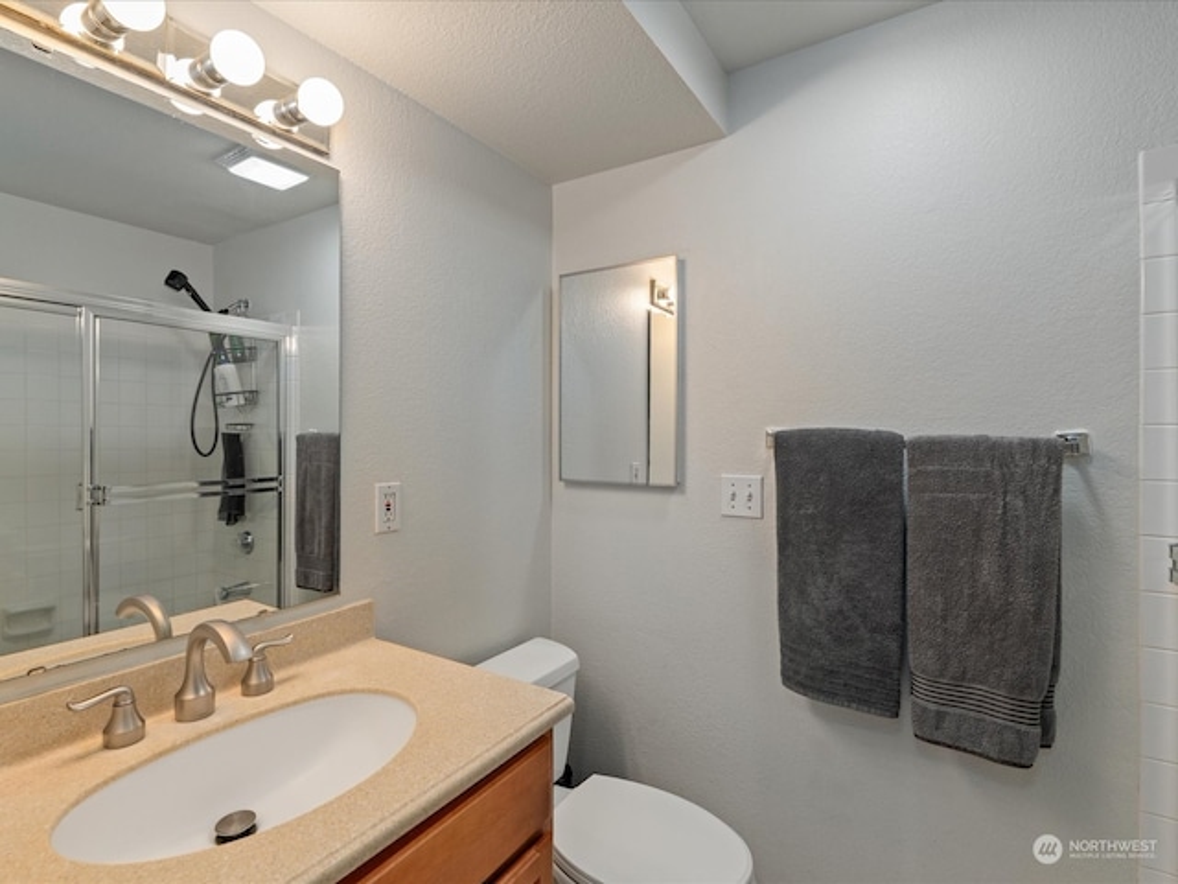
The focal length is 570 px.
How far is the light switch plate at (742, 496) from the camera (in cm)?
155.0
